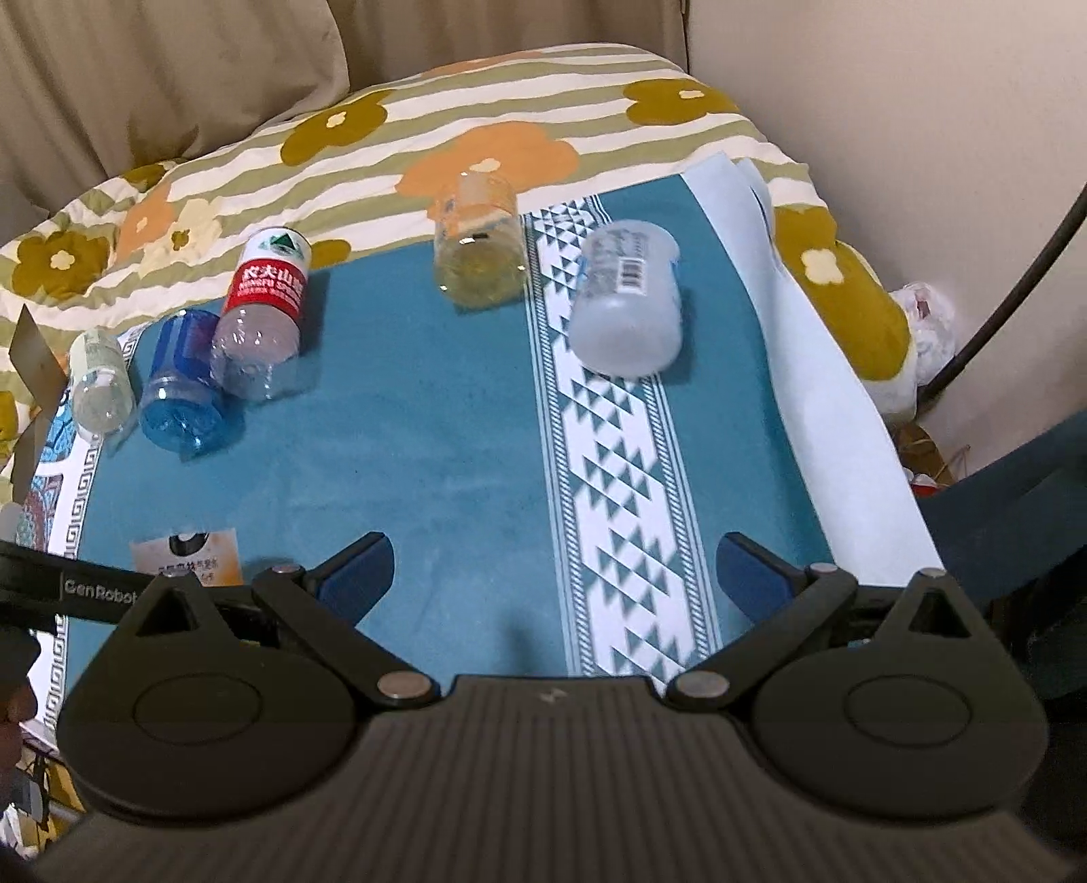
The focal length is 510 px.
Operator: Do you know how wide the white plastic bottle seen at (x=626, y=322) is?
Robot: 5.4 centimeters
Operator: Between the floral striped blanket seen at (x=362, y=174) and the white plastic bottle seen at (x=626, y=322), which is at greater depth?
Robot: The floral striped blanket
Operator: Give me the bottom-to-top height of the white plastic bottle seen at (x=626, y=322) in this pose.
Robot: 5.8 centimeters
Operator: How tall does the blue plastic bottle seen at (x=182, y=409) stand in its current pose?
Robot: 6.1 centimeters
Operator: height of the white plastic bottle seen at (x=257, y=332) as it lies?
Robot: 6.1 centimeters
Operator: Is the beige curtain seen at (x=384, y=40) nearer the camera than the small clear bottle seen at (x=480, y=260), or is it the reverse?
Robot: The small clear bottle
